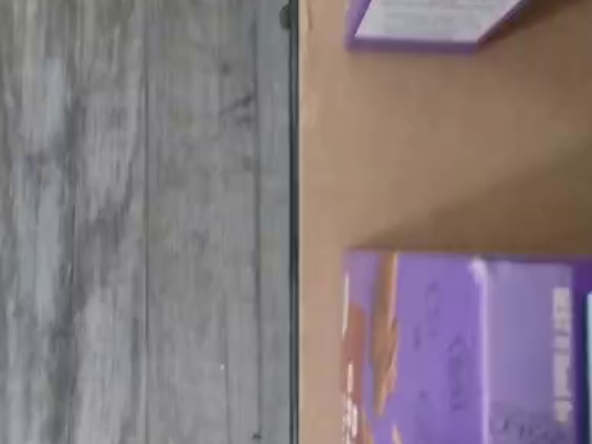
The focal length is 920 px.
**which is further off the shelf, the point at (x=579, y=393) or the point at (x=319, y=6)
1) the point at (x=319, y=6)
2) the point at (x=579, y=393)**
2

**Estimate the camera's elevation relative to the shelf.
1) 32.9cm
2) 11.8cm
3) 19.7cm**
1

